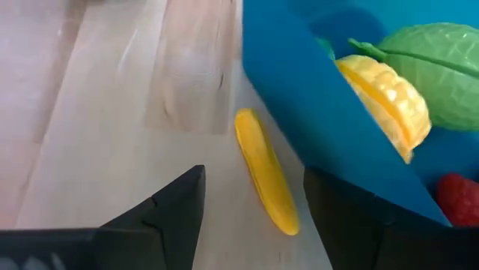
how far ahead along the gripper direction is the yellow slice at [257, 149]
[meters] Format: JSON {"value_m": 0.01}
